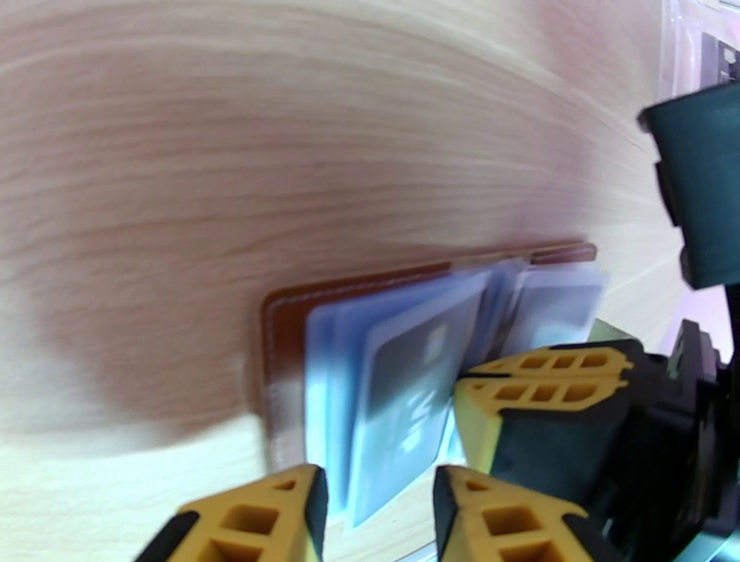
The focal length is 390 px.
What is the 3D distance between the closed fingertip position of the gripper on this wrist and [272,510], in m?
0.032

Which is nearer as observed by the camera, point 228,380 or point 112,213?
point 112,213

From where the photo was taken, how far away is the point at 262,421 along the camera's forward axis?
10.5 cm

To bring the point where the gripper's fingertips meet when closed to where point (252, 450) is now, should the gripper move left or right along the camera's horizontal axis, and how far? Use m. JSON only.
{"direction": "left", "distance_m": 0.039}

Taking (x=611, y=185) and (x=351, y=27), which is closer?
(x=351, y=27)

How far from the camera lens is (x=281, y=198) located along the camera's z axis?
0.081 metres

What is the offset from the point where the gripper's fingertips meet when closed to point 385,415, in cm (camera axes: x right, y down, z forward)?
(0.1, -1.0, 2.4)

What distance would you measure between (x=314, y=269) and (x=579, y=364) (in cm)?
9.1

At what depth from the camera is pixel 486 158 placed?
4.27 inches

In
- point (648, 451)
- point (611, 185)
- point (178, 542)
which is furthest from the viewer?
point (611, 185)

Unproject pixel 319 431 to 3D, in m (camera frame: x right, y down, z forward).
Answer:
(-0.016, 0.043, 0.112)

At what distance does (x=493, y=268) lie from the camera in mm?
127

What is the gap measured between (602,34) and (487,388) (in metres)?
0.156

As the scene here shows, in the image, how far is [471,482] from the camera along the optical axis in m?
0.079

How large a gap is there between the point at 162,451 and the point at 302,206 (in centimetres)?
7.7

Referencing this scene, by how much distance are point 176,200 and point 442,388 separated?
10.3cm

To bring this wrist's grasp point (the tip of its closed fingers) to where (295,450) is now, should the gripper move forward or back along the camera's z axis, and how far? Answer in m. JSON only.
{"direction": "forward", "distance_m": 0.027}

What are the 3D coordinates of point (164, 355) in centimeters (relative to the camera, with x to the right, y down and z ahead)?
(-4.9, 1.6, 8.0)

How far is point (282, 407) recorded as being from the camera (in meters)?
0.106

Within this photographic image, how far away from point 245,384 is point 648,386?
11.3cm

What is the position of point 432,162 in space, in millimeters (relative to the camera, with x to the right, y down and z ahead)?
(16, -33, 99)

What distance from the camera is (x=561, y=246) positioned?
154mm

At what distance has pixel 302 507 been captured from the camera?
68 mm

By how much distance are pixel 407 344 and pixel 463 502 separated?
49 millimetres

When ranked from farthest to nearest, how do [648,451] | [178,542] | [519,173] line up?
[519,173], [648,451], [178,542]

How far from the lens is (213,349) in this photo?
87 millimetres

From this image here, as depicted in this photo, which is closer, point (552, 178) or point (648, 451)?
point (648, 451)
